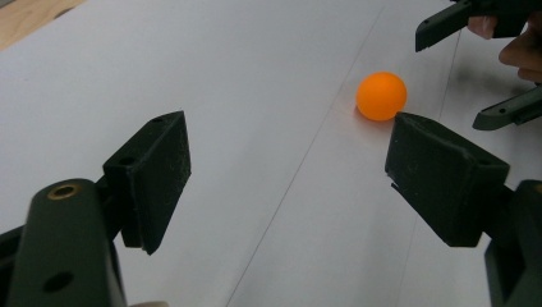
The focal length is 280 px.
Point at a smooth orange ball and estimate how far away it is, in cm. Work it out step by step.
Pixel: (381, 96)
Endpoints: (359, 85), (403, 107)
Size in the image = sqrt((403 - 359)**2 + (107 - 85)**2) = 49 px
Physical size ~ 3.9 cm
Distance = focal length * physical size / size in the image = 280 * 3.9 / 49 = 22.3 cm
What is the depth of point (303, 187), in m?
0.207
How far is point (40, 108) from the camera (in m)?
0.226
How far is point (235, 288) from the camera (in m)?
0.167
